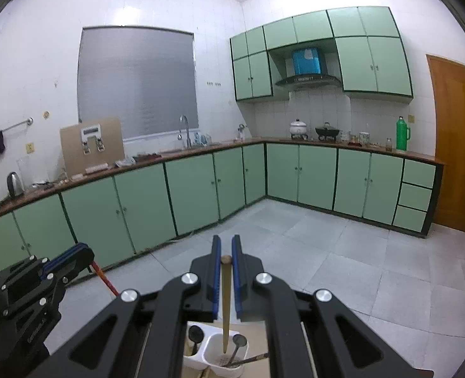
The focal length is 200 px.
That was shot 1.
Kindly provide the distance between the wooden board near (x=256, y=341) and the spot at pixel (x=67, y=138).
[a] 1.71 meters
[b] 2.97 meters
a
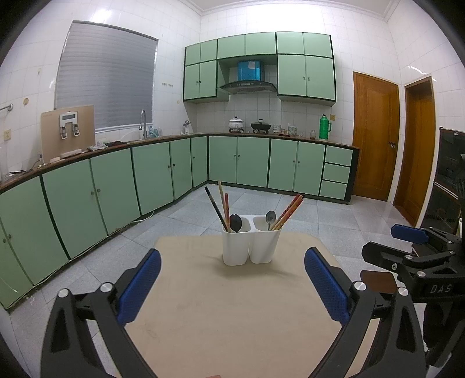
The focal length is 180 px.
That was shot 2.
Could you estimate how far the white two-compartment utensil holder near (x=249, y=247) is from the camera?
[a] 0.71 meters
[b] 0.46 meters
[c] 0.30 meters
b
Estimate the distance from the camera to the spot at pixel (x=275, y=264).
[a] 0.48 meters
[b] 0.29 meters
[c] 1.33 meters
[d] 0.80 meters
a
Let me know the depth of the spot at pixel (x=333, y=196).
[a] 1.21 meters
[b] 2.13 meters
b
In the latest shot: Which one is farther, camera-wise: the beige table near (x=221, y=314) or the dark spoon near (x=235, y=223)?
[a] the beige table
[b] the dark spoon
b
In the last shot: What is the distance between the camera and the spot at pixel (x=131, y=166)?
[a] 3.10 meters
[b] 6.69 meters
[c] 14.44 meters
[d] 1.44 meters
d
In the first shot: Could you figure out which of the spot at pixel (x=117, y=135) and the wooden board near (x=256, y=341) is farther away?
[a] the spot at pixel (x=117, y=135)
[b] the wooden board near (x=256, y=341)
a
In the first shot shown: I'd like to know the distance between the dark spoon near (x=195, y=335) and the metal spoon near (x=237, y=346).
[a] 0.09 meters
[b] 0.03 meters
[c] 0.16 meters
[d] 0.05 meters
a
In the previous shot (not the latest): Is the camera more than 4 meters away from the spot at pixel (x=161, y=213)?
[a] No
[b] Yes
a
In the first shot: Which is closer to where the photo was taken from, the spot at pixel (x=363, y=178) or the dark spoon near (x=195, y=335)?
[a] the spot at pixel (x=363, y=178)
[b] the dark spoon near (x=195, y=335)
b
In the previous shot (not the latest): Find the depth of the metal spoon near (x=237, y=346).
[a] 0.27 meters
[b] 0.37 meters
a
